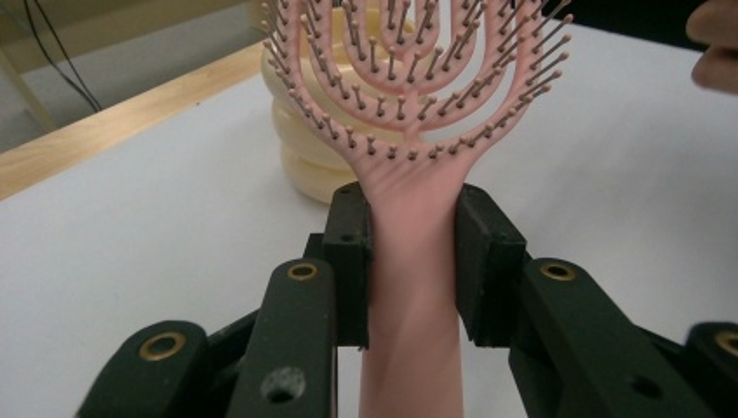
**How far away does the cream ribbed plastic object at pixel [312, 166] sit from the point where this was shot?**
Approximately 24.1 centimeters.

